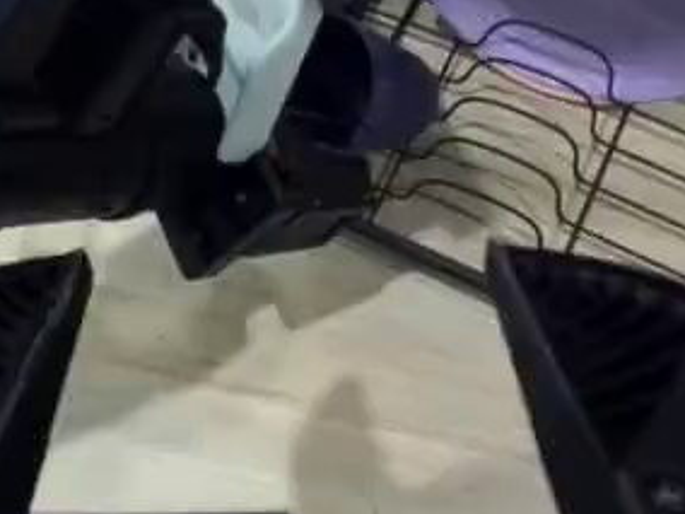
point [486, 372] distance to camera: 51.8cm
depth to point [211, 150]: 32.5cm
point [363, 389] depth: 51.8cm
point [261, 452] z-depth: 51.1cm
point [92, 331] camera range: 52.8cm
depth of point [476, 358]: 52.0cm
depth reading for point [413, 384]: 51.8cm
